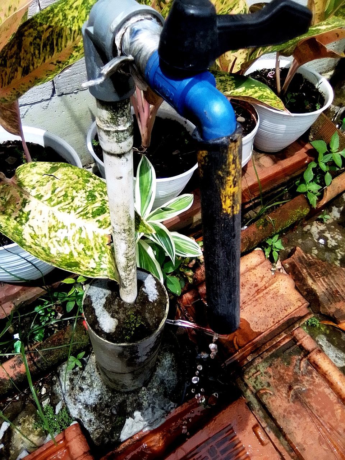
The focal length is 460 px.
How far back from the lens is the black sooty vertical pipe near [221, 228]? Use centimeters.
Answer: ~39.0 cm.
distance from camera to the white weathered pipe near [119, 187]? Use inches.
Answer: ~19.7 in.
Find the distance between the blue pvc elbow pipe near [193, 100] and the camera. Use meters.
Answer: ~0.364 m.
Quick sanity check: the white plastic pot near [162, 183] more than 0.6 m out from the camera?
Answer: Yes.
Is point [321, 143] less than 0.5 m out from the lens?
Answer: No.
